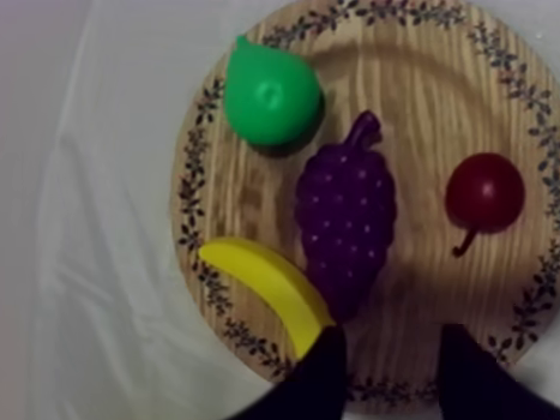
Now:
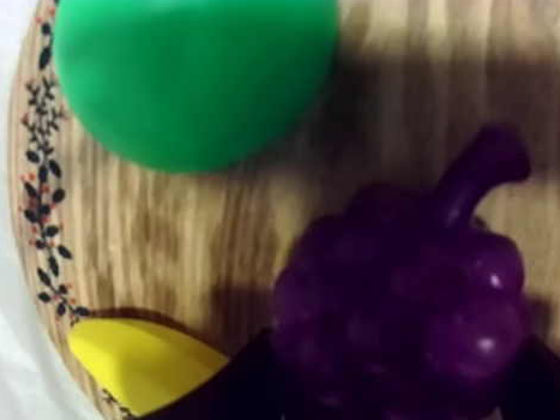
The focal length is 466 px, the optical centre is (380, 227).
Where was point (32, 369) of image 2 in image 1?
[161, 304]
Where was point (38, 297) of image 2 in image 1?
[181, 241]
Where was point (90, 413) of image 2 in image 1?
[195, 326]
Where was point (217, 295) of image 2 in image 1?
[279, 221]
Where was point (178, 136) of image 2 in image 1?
[268, 124]
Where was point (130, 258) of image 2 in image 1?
[238, 209]
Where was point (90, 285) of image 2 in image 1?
[214, 227]
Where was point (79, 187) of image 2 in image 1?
[215, 178]
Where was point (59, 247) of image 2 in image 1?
[200, 210]
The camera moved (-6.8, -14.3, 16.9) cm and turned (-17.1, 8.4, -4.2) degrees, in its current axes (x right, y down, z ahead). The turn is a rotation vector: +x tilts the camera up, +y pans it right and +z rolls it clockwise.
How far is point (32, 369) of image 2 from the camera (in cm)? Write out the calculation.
In image 1: (161, 304)
Lens distortion: too large to triangulate
Depth by eye ≈ 20.2 cm
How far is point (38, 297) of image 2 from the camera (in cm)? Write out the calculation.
In image 1: (181, 241)
Lens distortion: too large to triangulate
Depth by eye ≈ 16.9 cm
